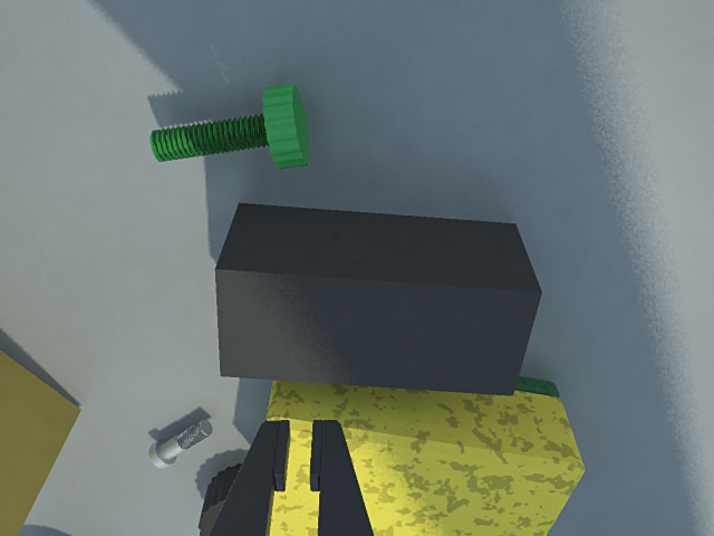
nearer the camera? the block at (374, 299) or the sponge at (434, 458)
It's the block.
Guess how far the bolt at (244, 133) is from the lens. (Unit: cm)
15.5 cm from the camera.
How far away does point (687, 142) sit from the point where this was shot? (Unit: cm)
Close to 16.7 cm.
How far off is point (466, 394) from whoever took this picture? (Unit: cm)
Somewhere near 19.7 cm.
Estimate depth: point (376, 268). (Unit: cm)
The depth is 15.6 cm.
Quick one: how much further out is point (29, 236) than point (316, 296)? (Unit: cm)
3.1 cm behind.
